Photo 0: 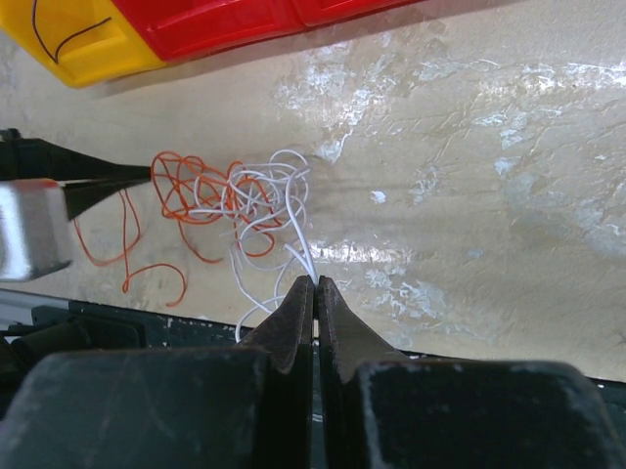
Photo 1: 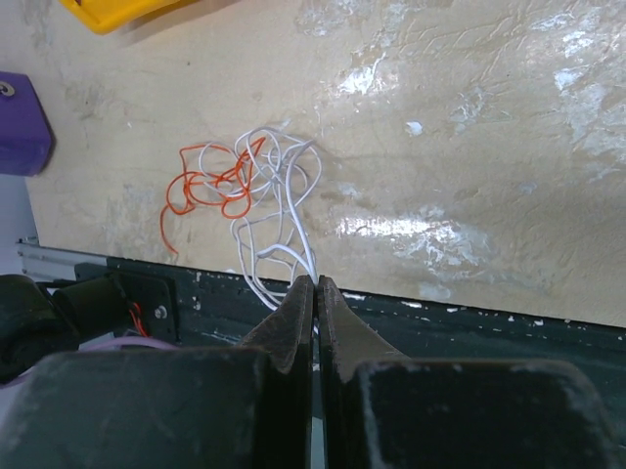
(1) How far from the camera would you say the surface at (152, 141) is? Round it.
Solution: approx. 37 centimeters
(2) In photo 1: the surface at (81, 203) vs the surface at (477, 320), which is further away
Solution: the surface at (81, 203)
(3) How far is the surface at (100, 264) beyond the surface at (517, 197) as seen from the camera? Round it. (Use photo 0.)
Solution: approx. 19 centimeters
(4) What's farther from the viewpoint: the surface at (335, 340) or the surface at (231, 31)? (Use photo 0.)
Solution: the surface at (231, 31)
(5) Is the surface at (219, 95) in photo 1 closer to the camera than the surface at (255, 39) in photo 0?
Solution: no
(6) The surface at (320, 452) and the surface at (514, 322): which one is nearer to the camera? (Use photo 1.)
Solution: the surface at (320, 452)
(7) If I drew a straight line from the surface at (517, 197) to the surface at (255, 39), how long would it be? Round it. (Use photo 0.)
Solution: approx. 20 centimeters
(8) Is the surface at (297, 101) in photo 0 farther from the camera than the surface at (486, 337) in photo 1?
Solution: yes
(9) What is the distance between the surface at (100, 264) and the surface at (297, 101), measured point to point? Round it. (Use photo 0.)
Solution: approx. 29 centimeters
